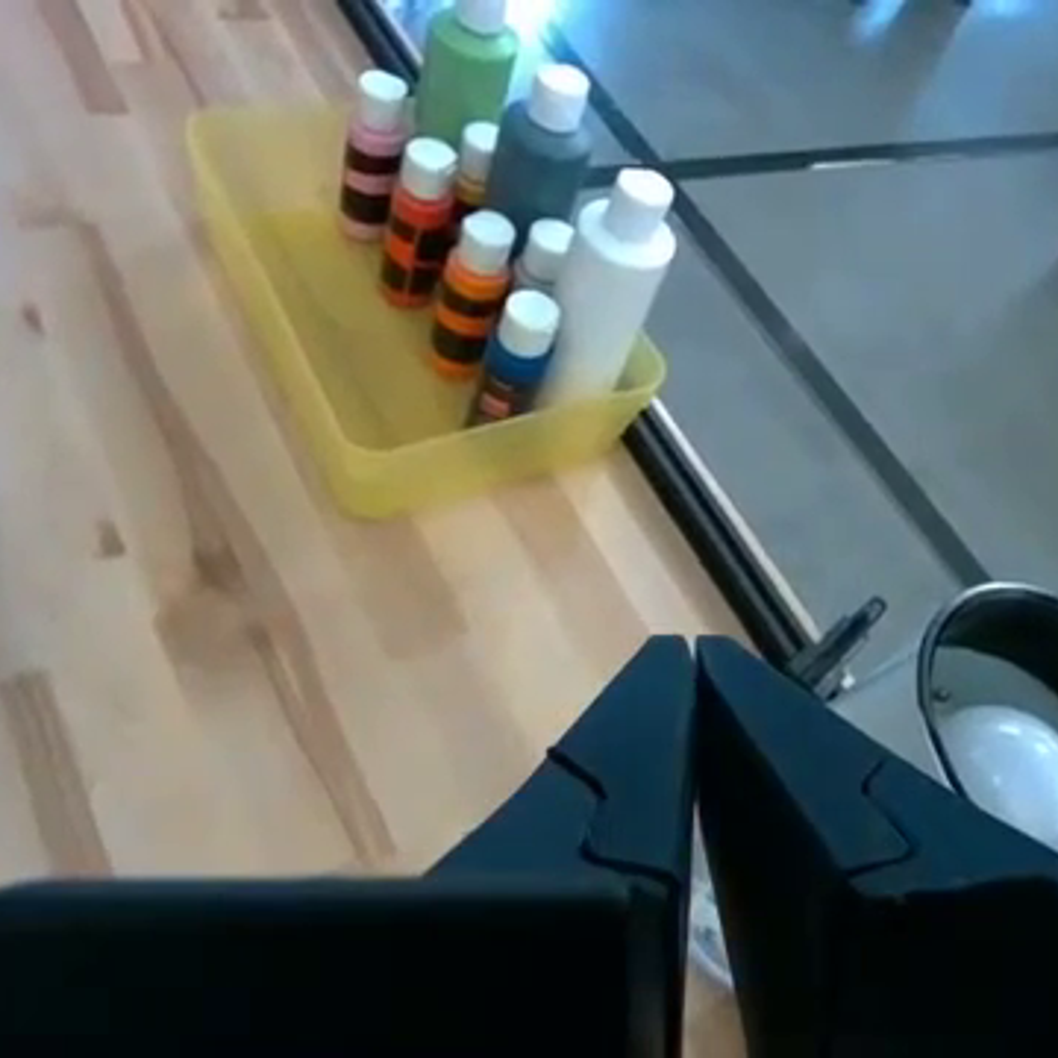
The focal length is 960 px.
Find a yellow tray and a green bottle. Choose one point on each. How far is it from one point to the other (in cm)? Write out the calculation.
Yellow tray: pixel (380, 409), depth ~ 53.0 cm
Green bottle: pixel (445, 101), depth ~ 53.5 cm
Offset across the image ~ 17.7 cm
Depth offset = 53.5 - 53.0 = 0.5 cm
Straight-line distance = sqrt(offset across the image**2 + depth offset**2) = sqrt(17.7**2 + 0.5**2) = 17.7 cm
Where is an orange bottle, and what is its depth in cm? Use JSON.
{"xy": [421, 230], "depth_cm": 53.3}
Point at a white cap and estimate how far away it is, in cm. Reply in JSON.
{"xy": [556, 98], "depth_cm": 47.1}
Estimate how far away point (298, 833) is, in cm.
39.3
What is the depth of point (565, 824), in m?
0.07
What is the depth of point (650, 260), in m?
0.46
